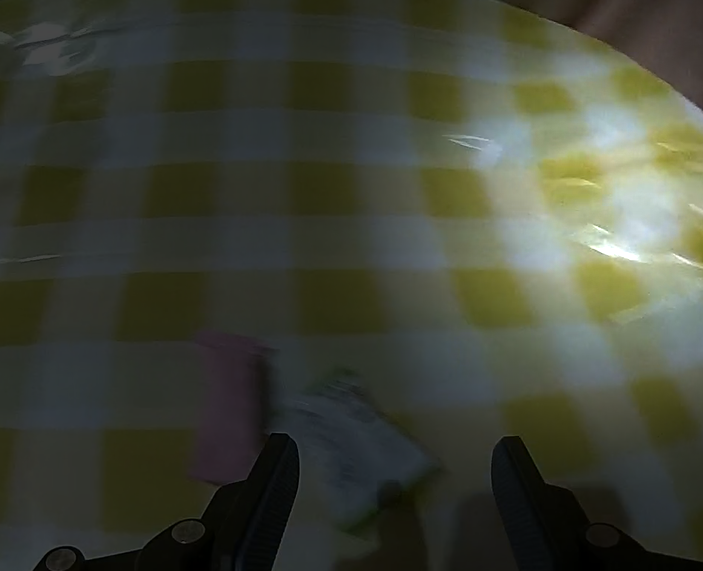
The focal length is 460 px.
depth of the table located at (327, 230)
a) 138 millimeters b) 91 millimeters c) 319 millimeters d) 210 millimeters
c
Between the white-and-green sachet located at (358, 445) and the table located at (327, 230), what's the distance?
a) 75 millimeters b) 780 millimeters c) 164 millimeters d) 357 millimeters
c
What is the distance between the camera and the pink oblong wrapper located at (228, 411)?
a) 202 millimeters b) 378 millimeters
a
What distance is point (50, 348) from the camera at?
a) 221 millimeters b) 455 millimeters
a
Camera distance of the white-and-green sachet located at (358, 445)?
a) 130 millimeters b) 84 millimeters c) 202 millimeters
c
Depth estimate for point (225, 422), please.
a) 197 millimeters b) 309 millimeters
a
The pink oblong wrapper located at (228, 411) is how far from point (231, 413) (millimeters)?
2 millimeters
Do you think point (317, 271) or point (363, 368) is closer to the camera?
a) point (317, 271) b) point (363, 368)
b
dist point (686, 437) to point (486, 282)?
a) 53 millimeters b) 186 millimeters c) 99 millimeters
b
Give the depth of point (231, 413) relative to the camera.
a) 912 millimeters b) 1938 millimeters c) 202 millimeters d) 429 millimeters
c
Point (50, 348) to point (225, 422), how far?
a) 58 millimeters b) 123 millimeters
b
